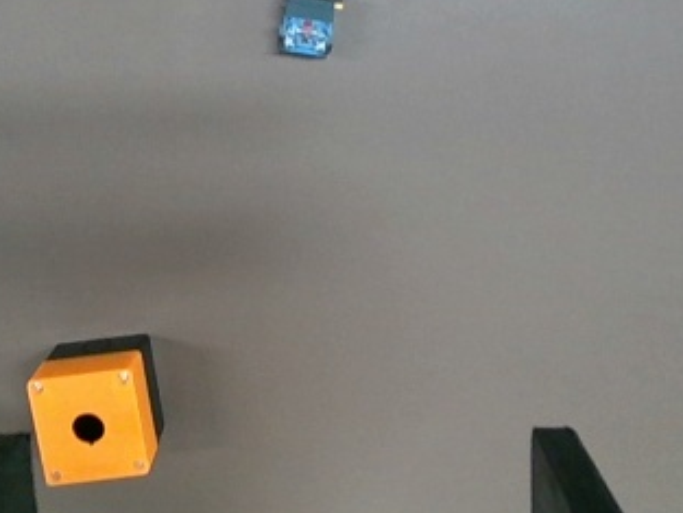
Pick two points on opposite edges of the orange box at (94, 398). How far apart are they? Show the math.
True span: about 9.7 cm
Opposite edges: (87, 340), (104, 479)
Span in pixels = sqrt((104 - 87)^2 + (479 - 340)^2) = 140 px
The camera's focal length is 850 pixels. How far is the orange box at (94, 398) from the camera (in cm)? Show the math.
Depth = focal length * true span / span in pixels = 850 * 9.7 / 140 = 58.9 cm
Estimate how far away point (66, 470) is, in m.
0.576
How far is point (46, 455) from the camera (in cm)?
57.4
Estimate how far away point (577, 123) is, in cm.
60.6
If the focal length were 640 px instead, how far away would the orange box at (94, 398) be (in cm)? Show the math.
Depth = focal length * true span / span in pixels = 640 * 9.7 / 140 = 44.3 cm
